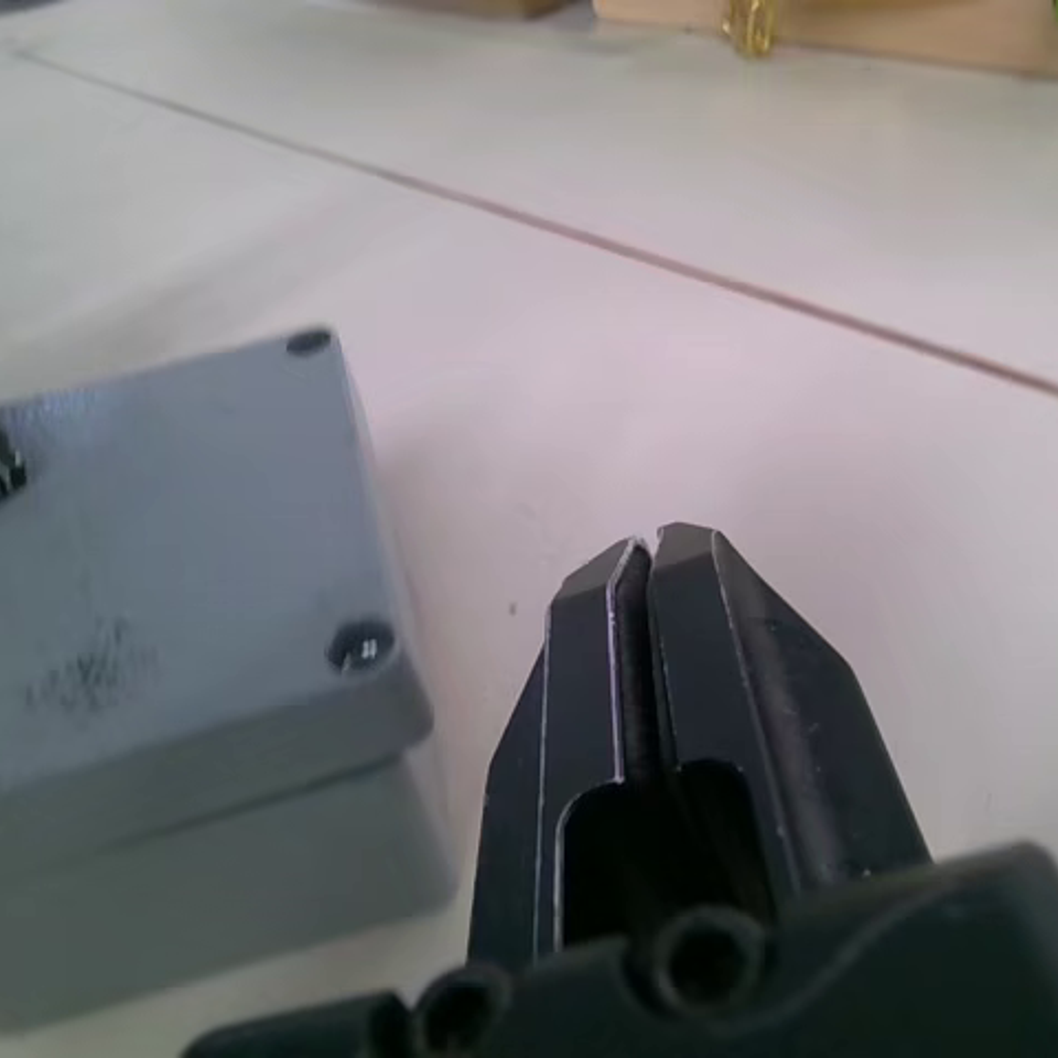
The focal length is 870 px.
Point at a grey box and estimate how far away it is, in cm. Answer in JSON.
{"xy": [170, 882], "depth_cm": 10.5}
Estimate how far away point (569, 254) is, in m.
0.254
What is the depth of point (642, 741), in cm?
6.7
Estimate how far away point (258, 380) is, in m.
0.138
